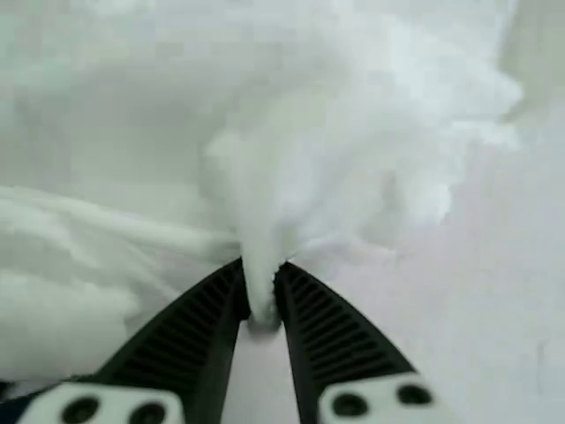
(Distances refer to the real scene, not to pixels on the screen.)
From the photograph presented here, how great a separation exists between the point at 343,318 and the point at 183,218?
0.075 m

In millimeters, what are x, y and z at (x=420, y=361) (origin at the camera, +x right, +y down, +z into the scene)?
(56, 60, 162)

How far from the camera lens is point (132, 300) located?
0.508 feet

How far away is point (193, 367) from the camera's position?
0.089 meters

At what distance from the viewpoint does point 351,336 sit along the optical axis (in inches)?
3.84

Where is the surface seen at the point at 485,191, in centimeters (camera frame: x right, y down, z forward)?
(6.9, -0.7, 13.6)

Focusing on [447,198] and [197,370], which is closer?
[197,370]

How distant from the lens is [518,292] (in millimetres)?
149

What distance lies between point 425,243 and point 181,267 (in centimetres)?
9.2

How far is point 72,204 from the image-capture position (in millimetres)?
149

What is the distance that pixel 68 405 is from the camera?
7.4 cm

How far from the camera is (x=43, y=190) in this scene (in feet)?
0.482

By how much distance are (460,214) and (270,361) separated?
0.094m

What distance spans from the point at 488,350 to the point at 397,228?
0.064m

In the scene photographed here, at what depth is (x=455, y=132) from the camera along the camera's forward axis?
140 mm

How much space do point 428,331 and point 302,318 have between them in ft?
0.246

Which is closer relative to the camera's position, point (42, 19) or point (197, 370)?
point (197, 370)

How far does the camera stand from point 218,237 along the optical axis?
0.150 meters

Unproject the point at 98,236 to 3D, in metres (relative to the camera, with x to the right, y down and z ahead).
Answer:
(-0.069, 0.009, 0.151)

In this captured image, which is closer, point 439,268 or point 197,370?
point 197,370

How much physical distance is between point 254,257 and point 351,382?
0.205ft
